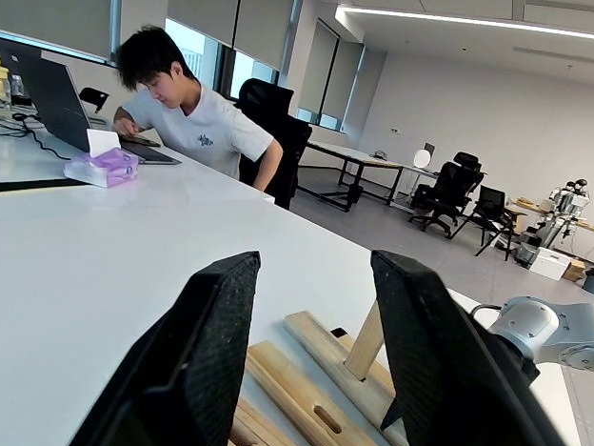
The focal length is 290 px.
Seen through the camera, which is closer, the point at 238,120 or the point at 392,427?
the point at 392,427

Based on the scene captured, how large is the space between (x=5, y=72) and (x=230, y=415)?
4.073 feet

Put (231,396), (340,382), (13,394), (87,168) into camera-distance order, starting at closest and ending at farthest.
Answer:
1. (231,396)
2. (13,394)
3. (340,382)
4. (87,168)

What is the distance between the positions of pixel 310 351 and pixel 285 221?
1.413 ft

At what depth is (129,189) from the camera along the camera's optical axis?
677 mm

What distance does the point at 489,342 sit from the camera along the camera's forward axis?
0.054 m

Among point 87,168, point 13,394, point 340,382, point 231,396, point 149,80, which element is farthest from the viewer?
point 149,80

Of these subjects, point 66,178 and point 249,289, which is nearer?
point 249,289

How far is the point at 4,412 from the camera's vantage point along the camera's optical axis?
20.9 cm

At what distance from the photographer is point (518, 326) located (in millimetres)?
277

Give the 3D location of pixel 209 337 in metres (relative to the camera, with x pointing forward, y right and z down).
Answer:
(0.060, -0.018, 0.024)

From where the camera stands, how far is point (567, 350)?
26.2 centimetres

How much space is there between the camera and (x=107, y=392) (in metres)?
0.051

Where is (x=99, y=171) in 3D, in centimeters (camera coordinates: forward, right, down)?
(63.4, -41.7, -10.9)

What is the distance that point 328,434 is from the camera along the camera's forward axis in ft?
0.774

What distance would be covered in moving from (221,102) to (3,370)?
1.031 metres

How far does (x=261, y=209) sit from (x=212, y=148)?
1.570 feet

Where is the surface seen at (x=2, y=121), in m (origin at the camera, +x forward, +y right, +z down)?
(0.881, -0.867, -0.297)

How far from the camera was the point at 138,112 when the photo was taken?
1.152 metres

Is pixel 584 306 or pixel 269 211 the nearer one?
pixel 584 306

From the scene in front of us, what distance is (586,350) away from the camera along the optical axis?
25.3 cm

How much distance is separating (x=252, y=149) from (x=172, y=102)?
30.2cm

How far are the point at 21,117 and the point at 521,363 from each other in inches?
53.69
